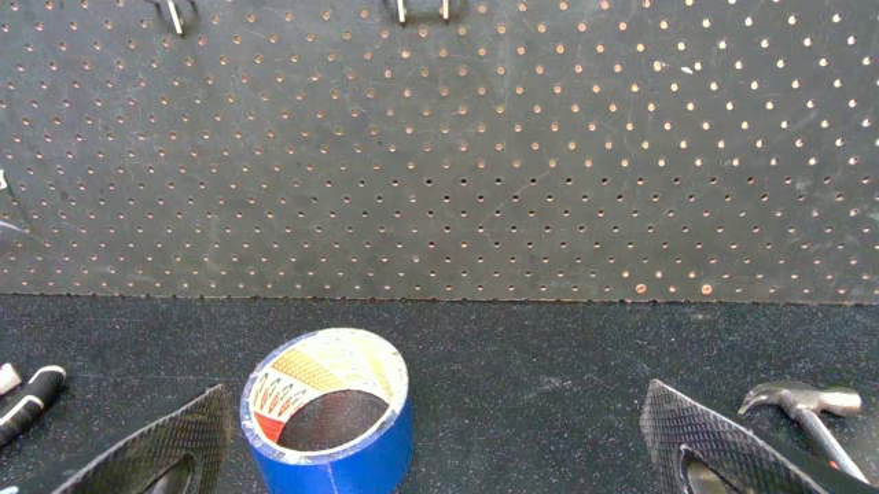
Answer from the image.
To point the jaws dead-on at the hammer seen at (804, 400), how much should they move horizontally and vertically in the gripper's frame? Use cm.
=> 21.6 cm to the right and 13.0 cm down
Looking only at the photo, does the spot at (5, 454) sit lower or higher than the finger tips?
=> lower
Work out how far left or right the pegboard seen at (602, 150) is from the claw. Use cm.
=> 11.2 cm to the right
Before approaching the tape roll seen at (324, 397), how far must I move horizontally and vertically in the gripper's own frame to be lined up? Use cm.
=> 7.7 cm to the left and 15.1 cm down
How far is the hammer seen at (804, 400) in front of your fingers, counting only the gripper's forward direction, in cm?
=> 12.3 cm
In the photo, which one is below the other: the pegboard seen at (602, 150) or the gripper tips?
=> the gripper tips
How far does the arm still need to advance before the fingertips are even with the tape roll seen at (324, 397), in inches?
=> 5.5 in
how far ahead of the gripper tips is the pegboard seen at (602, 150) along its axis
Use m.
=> 0.241 m
